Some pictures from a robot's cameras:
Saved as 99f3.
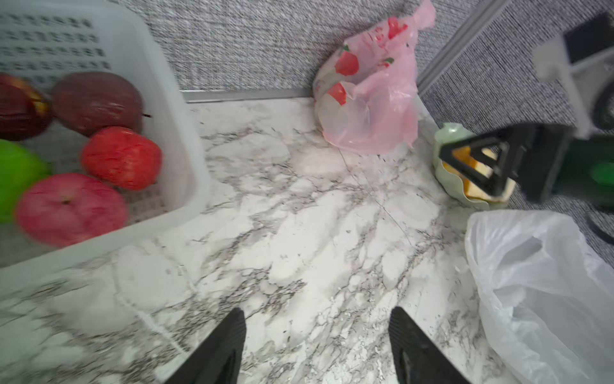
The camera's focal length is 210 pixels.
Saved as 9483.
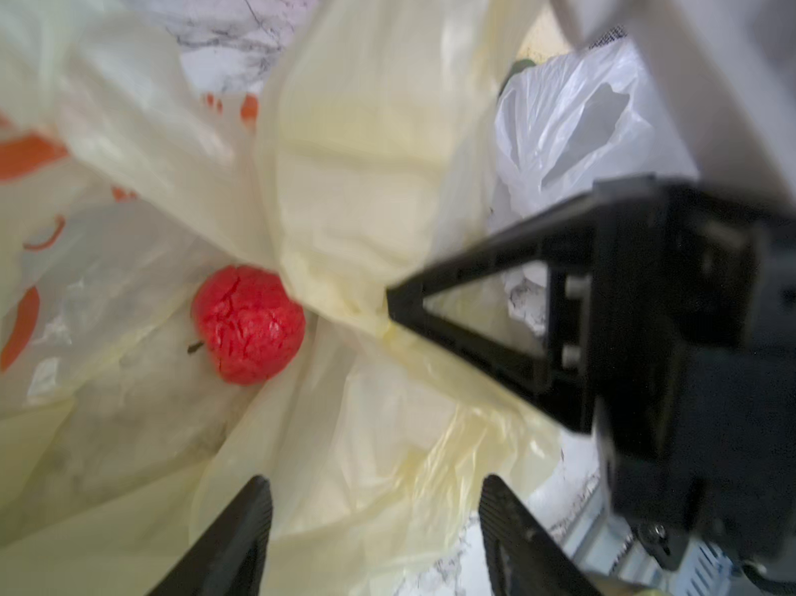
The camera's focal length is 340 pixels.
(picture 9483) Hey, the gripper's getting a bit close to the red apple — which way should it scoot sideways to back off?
right
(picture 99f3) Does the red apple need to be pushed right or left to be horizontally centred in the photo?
right
